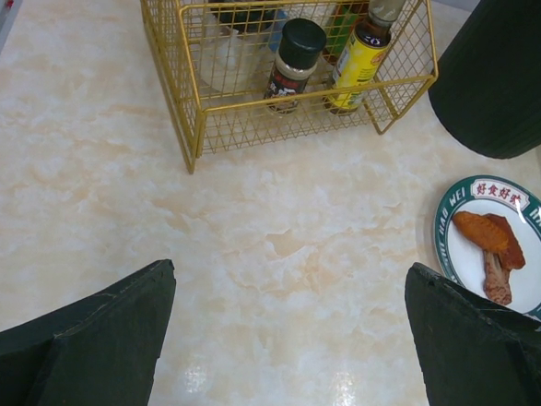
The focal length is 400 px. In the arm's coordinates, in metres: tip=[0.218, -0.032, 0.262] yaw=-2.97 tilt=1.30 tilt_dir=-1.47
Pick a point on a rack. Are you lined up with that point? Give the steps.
Rack: pixel (226, 120)
Spot straight below the gripper: (217, 348)
Error right in the image ≈ -0.008 m, after correcting for the viewing angle (in raw pixels, the point is right of the landing spot)
Error up in the image ≈ 0.256 m
Image right, in the arm's axes = (cos(yaw), sin(yaw)) = (cos(-2.97), sin(-2.97)) = (-0.985, -0.171)
Image up, in the arm's axes = (-sin(yaw), cos(yaw)) = (0.171, -0.985)
Move = error right × image right + error up × image up = -0.008 × (-0.985, -0.171) + 0.256 × (0.171, -0.985) = (0.052, -0.251) m
Target = tip + move = (0.218, -0.032) + (0.052, -0.251) = (0.270, -0.283) m
Distance to move = √(0.052² + (-0.251)²) = 0.256 m
Lined up (within 0.02 m)? 0.256 ≥ 0.02, so no
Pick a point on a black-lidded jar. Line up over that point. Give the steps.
Black-lidded jar: pixel (302, 45)
Spot straight below the gripper: (217, 348)
Error right in the image ≈ 0.043 m
Error up in the image ≈ 0.241 m
Image right, in the arm's axes = (cos(yaw), sin(yaw)) = (cos(-2.97), sin(-2.97)) = (-0.985, -0.171)
Image up, in the arm's axes = (-sin(yaw), cos(yaw)) = (0.171, -0.985)
Move = error right × image right + error up × image up = 0.043 × (-0.985, -0.171) + 0.241 × (0.171, -0.985) = (-0.001, -0.245) m
Target = tip + move = (0.218, -0.032) + (-0.001, -0.245) = (0.217, -0.277) m
Distance to move = √((-0.001)² + (-0.245)²) = 0.245 m
Already lined up (within 0.02 m)? 0.245 ≥ 0.02, so no
